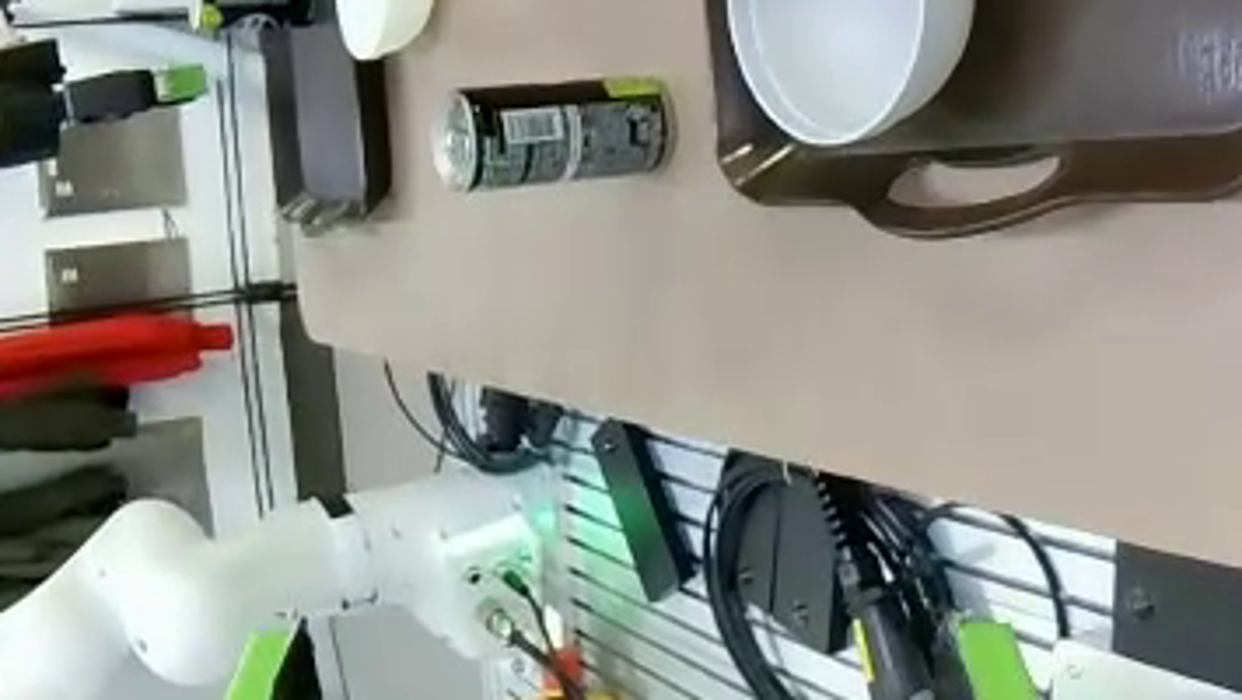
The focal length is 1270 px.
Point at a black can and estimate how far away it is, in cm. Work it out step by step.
Location: (568, 131)
Endpoints: (434, 143), (667, 124)
Size in the image = √((667 − 434)² + (143 − 124)²) = 234 px
Actual size ≈ 12.0 cm
Depth = focal length × actual size / size in the image = 1270 × 12.0 / 234 = 65.1 cm
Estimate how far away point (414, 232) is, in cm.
98.3
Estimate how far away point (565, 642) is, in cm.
114.1
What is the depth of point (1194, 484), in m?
0.398
